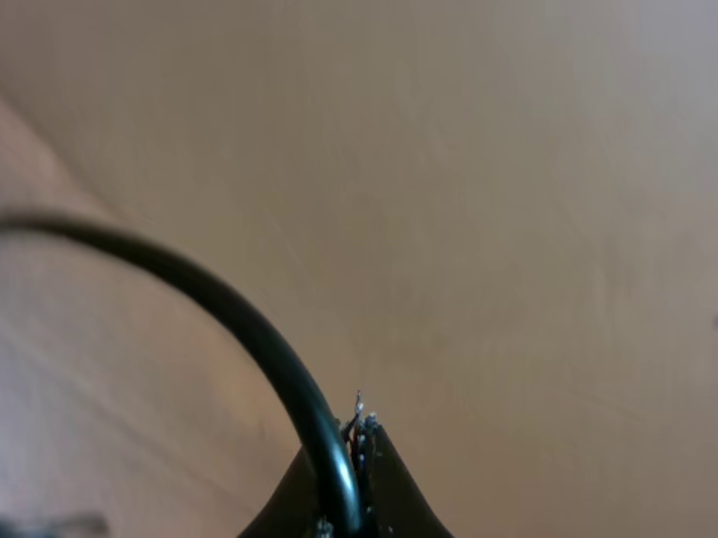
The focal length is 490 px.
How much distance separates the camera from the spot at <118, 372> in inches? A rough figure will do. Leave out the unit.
18
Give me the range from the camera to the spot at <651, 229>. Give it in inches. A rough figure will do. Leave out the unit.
17
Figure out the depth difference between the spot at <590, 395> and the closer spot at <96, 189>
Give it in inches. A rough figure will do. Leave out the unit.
5
